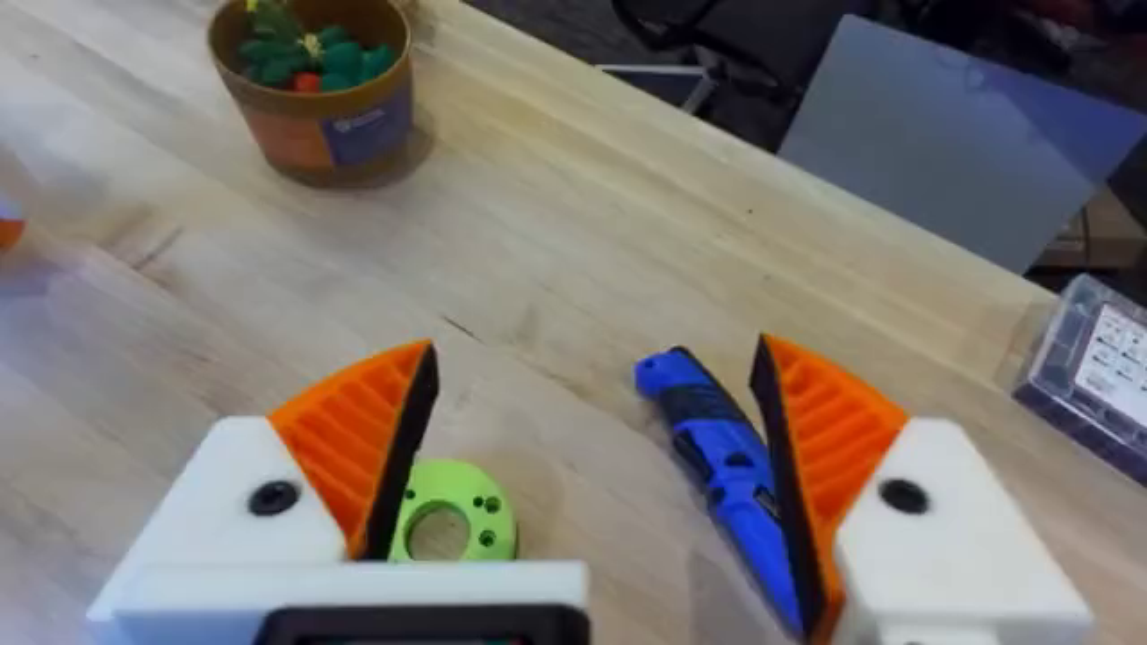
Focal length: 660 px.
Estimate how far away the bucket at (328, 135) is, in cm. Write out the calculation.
Physical size ≈ 12.0 cm
Opposite edges: (232, 93), (411, 93)
Size in pixels = 411 - 232 = 179 px
Depth = focal length × physical size / size in pixels = 660 × 12.0 / 179 = 44.2 cm
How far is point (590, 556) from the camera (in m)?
0.399
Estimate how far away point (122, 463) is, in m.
0.391
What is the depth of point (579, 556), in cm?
39.8
